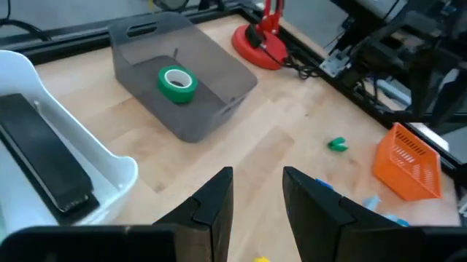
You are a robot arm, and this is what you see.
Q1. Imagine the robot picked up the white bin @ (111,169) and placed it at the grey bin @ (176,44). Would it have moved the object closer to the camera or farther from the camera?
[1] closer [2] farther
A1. 2

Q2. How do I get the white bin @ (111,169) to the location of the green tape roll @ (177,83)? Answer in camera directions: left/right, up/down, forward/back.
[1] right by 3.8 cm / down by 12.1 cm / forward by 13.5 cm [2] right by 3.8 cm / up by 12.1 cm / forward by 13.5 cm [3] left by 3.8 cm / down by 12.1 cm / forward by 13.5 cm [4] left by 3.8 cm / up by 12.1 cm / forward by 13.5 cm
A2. 2

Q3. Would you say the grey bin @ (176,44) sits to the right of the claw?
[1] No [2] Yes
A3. 1

